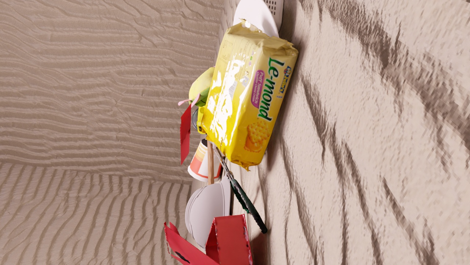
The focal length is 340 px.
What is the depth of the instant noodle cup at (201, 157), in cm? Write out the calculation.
Edge pixels: (206, 139), (190, 175)
True size ≈ 14.1 cm
Size in the image = √((206 - 190)² + (175 - 139)²) = 39 px
Depth = focal length × true size / size in the image = 340 × 14.1 / 39 = 122.9 cm
